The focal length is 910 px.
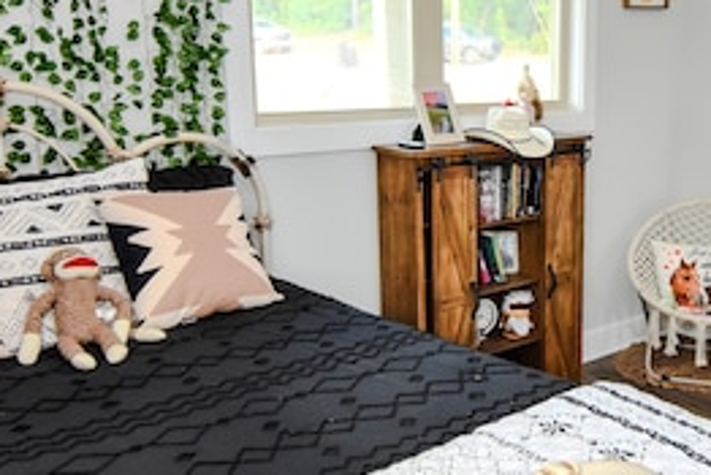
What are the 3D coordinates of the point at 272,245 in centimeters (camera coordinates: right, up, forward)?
(-26, -3, 316)

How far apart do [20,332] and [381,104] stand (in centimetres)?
158

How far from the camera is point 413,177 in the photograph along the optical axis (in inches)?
123

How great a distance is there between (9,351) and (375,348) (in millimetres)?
830

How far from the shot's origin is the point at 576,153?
3.43 meters

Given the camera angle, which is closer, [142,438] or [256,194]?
[142,438]

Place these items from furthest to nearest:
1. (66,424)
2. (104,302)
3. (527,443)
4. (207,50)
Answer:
1. (207,50)
2. (104,302)
3. (66,424)
4. (527,443)

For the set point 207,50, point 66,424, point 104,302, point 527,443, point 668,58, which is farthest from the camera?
point 668,58

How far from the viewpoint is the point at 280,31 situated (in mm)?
3195

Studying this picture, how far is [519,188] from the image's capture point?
3.40 m

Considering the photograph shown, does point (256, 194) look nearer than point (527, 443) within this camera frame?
No

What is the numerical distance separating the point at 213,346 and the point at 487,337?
4.64 ft

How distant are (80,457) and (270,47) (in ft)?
5.90

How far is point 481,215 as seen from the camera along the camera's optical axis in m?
3.35

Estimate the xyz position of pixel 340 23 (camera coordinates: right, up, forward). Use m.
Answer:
(-0.04, 0.77, 3.32)

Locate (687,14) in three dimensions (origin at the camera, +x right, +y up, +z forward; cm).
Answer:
(155, 105, 402)

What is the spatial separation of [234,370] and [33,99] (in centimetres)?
111

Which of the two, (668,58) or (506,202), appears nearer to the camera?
(506,202)

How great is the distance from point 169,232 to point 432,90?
1.18 metres

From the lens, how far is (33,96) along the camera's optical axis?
2.73 meters

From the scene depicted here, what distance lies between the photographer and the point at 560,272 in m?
3.49

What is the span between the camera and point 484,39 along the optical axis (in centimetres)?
367

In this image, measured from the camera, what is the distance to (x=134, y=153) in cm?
283
